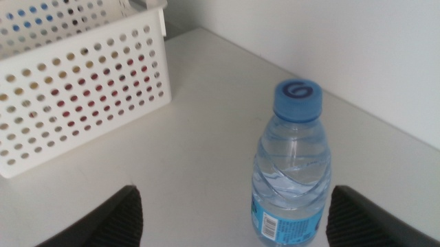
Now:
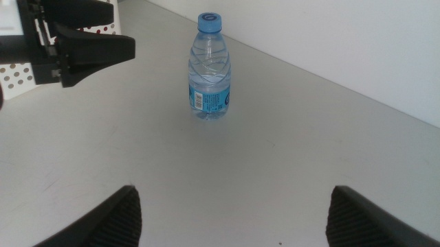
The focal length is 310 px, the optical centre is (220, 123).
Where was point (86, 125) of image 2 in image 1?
hidden
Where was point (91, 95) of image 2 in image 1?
[117, 178]
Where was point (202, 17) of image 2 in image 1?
[284, 91]
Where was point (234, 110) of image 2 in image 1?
hidden
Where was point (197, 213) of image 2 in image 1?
out of view
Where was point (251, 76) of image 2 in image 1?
[358, 163]
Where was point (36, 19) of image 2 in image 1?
moved
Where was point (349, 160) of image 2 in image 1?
out of view
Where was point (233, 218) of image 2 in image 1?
out of view
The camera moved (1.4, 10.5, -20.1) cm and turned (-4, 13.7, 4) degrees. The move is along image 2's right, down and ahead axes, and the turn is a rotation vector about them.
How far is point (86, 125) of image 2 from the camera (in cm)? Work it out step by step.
Same point in image 1: hidden, so can't triangulate
Estimated depth: about 50.0 cm
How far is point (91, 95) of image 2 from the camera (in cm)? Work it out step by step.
Same point in image 1: (117, 178)
Lens distortion: small
With the camera's turn undone = (117, 178) rotated by (4, -13.7, -4) degrees = (32, 171)
Disparity in y = 171 - 95 = 76 px
Pixels from centre = 171 - 123 = 48 px
Depth = (focal length * move down - pixels from centre * move ahead) / disparity = (310 * 10.5 - 48 * (-20.1)) / 76 = (3255 - (-964.8)) / 76 = 4219.8 / 76 = 55.5 cm
